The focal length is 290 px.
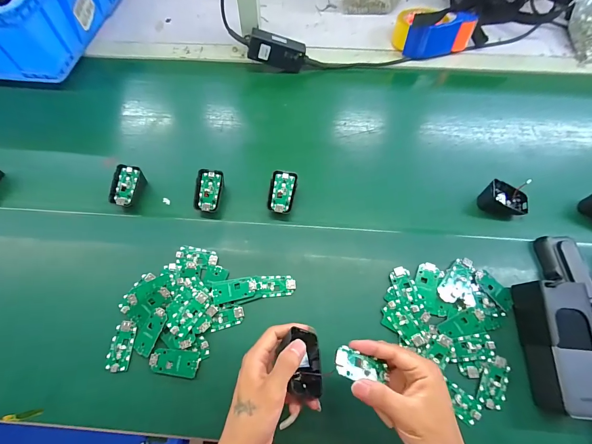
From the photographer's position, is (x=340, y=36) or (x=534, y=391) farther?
(x=340, y=36)

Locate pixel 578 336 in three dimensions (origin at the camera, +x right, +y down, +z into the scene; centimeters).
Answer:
(34.3, 14.1, 36.9)

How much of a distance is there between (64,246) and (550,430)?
731mm

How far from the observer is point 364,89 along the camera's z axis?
745 millimetres

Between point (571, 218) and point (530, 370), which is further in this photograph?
point (571, 218)

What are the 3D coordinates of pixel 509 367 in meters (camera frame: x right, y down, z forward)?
(0.278, 0.192, 0.390)

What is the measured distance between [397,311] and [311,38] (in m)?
0.644

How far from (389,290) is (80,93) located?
0.843m

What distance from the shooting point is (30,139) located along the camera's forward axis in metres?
0.667

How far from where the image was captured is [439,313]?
0.421 meters

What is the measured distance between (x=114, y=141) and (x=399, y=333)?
864mm

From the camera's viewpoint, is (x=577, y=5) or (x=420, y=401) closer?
(x=420, y=401)

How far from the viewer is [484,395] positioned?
0.383m

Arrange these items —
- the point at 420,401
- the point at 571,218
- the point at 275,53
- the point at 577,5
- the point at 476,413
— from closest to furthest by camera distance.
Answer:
the point at 420,401, the point at 476,413, the point at 571,218, the point at 275,53, the point at 577,5

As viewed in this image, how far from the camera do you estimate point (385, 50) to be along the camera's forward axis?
68.3cm

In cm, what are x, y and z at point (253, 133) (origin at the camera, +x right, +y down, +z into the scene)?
(-11.5, -23.2, 77.8)

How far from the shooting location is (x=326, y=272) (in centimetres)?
43.6

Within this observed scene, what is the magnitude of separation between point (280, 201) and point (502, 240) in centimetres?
35.9

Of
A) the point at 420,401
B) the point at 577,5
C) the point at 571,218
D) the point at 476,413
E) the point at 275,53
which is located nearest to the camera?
the point at 420,401

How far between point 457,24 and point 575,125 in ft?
0.993

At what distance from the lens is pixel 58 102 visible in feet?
2.299

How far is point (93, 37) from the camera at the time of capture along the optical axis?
70.1 cm

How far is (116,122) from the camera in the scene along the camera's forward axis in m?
0.809
